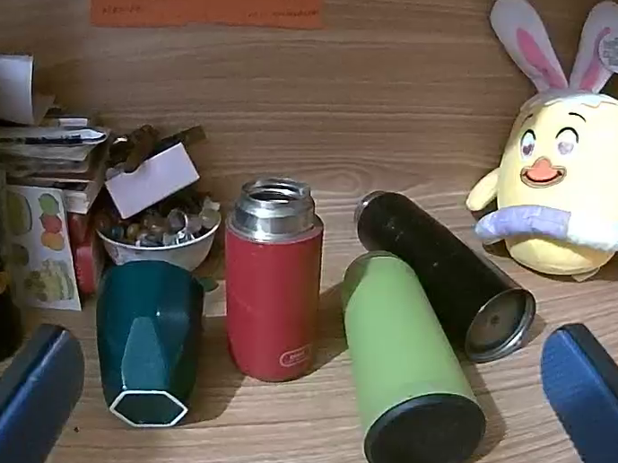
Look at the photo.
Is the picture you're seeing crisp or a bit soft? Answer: A bit soft and grainy
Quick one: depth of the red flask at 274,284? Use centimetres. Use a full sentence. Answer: The camera sees the red flask at 274,284 at a depth of 32.7 cm.
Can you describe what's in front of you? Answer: I see a wood-grain surface with a dark teal faceted cup, an open red flask standing upright, and a green and a black cylindrical container lying down. Behind them are a bowl of small items and a stack of papers and books on the left, and a yellow plush toy with bunny ears on the right. Two dark blue gripper tips show at the lower left and right edges.
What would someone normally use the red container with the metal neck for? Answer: Carrying drinks and keeping them hot or cold
